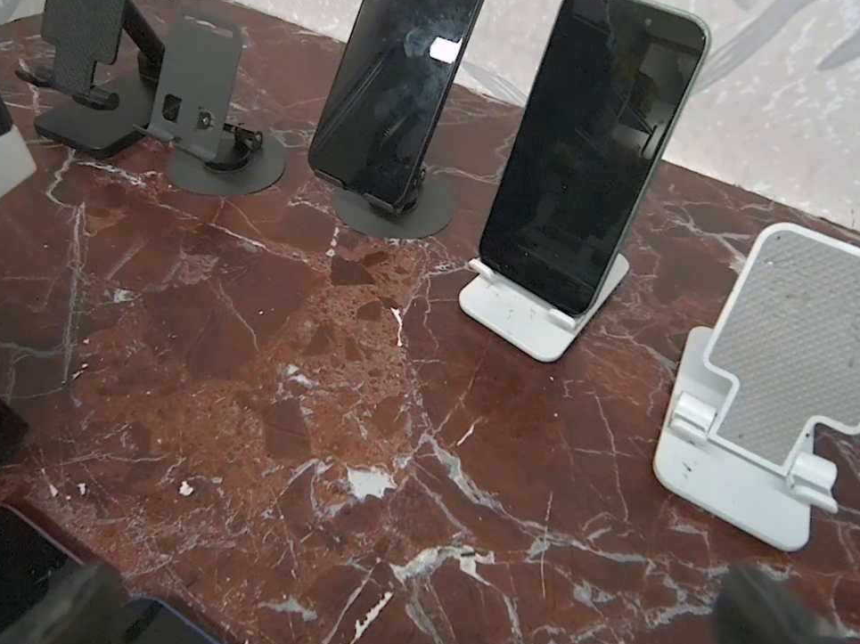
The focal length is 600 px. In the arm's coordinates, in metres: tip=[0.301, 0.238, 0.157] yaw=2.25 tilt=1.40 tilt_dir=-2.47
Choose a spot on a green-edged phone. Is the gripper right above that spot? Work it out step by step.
Green-edged phone: pixel (586, 144)
Going straight down, the gripper lands: below the picture
Error right in the picture ≈ 0.085 m
Error up in the picture ≈ 0.222 m
Picture right, in the arm's axes = (cos(yaw), sin(yaw)) = (cos(2.25), sin(2.25)) = (-0.628, 0.778)
Picture up, in the arm's axes = (-sin(yaw), cos(yaw)) = (-0.778, -0.628)
Move = error right * picture right + error up * picture up = 0.085 * (-0.628, 0.778) + 0.222 * (-0.778, -0.628) = (-0.226, -0.073) m
Target = tip + move = (0.301, 0.238) + (-0.226, -0.073) = (0.075, 0.165) m
Distance to move = sqrt((-0.226)^2 + (-0.073)^2) = 0.237 m
Lined up (within 0.02 m)? 0.237 >= 0.02, so no
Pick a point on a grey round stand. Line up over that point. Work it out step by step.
Grey round stand: pixel (379, 224)
Going straight down, the gripper lands: below the picture
Error right in the picture ≈ -0.017 m
Error up in the picture ≈ 0.286 m
Picture right, in the arm's axes = (cos(yaw), sin(yaw)) = (cos(2.25), sin(2.25)) = (-0.628, 0.778)
Picture up, in the arm's axes = (-sin(yaw), cos(yaw)) = (-0.778, -0.628)
Move = error right * picture right + error up * picture up = -0.017 * (-0.628, 0.778) + 0.286 * (-0.778, -0.628) = (-0.212, -0.193) m
Target = tip + move = (0.301, 0.238) + (-0.212, -0.193) = (0.089, 0.045) m
Distance to move = sqrt((-0.212)^2 + (-0.193)^2) = 0.287 m
Lined up already (within 0.02 m)? 0.287 >= 0.02, so no
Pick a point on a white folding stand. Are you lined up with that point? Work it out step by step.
White folding stand: pixel (522, 312)
Going straight down, the gripper lands: below the picture
Error right in the picture ≈ 0.069 m
Error up in the picture ≈ 0.208 m
Picture right, in the arm's axes = (cos(yaw), sin(yaw)) = (cos(2.25), sin(2.25)) = (-0.628, 0.778)
Picture up, in the arm's axes = (-sin(yaw), cos(yaw)) = (-0.778, -0.628)
Move = error right * picture right + error up * picture up = 0.069 * (-0.628, 0.778) + 0.208 * (-0.778, -0.628) = (-0.205, -0.077) m
Target = tip + move = (0.301, 0.238) + (-0.205, -0.077) = (0.096, 0.161) m
Distance to move = sqrt((-0.205)^2 + (-0.077)^2) = 0.219 m
Lined up (within 0.02 m)? 0.219 >= 0.02, so no
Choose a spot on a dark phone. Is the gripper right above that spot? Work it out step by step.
Dark phone: pixel (402, 71)
Going straight down, the gripper lands: below the picture
Error right in the picture ≈ -0.007 m
Error up in the picture ≈ 0.301 m
Picture right, in the arm's axes = (cos(yaw), sin(yaw)) = (cos(2.25), sin(2.25)) = (-0.628, 0.778)
Picture up, in the arm's axes = (-sin(yaw), cos(yaw)) = (-0.778, -0.628)
Move = error right * picture right + error up * picture up = -0.007 * (-0.628, 0.778) + 0.301 * (-0.778, -0.628) = (-0.230, -0.194) m
Target = tip + move = (0.301, 0.238) + (-0.230, -0.194) = (0.071, 0.044) m
Distance to move = sqrt((-0.230)^2 + (-0.194)^2) = 0.301 m
Lined up (within 0.02 m)? 0.301 >= 0.02, so no
